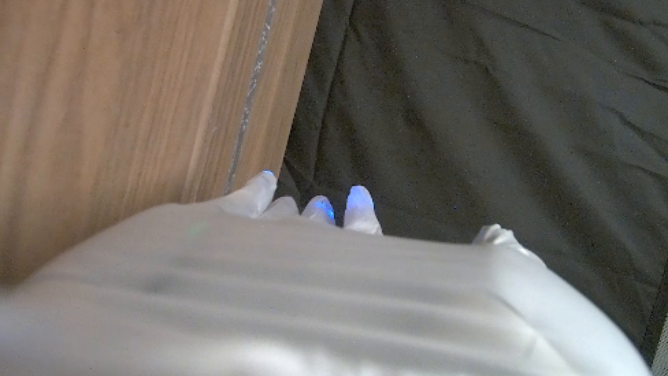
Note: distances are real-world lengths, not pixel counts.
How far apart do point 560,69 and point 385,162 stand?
378 mm

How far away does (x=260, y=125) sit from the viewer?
35.6cm

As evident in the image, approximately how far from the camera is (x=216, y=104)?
0.228 metres

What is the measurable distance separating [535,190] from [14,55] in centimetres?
68.2

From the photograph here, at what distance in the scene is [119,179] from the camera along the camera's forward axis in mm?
148

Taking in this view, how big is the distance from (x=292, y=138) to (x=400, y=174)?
20.8 centimetres

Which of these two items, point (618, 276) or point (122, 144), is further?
point (618, 276)

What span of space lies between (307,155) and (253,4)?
12.68 inches

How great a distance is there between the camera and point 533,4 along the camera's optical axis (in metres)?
0.554

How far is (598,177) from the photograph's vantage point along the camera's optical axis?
575 mm

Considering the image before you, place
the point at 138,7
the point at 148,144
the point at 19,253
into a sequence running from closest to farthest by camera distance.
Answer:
1. the point at 19,253
2. the point at 138,7
3. the point at 148,144

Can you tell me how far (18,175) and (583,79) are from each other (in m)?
0.769

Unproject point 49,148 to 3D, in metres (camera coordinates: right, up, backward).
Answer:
(-0.098, 0.013, -0.108)

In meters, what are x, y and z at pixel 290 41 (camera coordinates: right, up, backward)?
(-0.055, 0.175, -0.389)

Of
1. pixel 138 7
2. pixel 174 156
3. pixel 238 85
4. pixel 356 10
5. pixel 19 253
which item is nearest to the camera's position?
pixel 19 253

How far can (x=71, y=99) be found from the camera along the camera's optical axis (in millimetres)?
111

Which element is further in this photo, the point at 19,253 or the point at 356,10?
the point at 356,10

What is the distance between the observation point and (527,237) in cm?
57.7

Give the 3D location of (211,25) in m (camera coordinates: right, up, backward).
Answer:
(-0.076, 0.094, -0.191)

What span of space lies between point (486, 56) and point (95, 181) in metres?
0.616

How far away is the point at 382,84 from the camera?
1.808ft

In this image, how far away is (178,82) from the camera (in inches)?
6.78

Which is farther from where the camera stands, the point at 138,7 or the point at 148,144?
the point at 148,144
